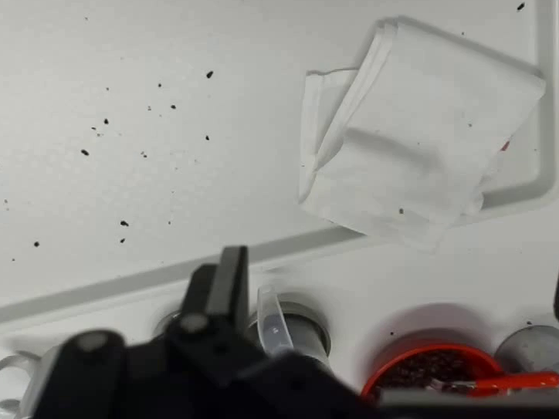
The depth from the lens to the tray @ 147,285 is 0.56 m.
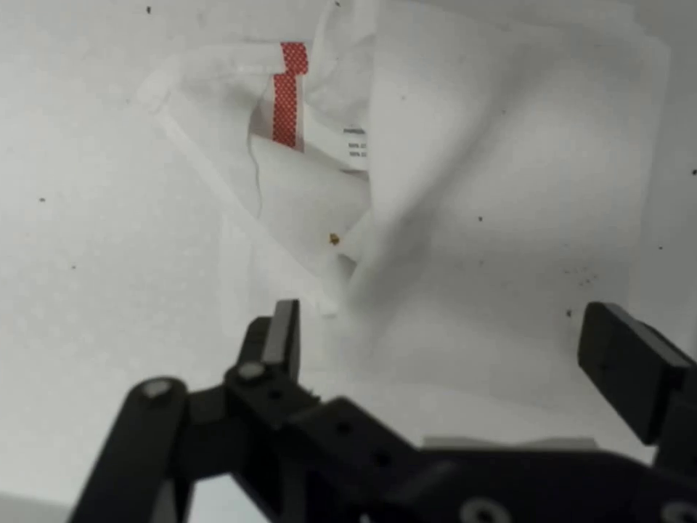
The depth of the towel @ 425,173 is 0.23 m.
